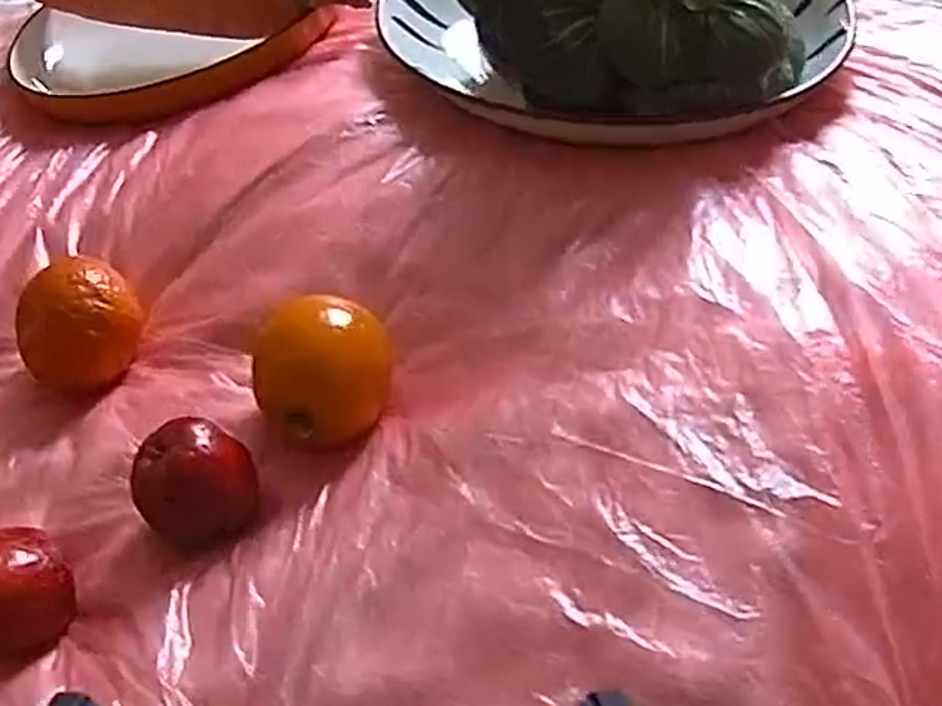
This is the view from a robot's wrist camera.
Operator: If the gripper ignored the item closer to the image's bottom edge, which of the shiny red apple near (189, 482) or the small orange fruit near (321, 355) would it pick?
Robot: the small orange fruit
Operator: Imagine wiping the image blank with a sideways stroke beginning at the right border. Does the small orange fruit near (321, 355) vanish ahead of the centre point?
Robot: no
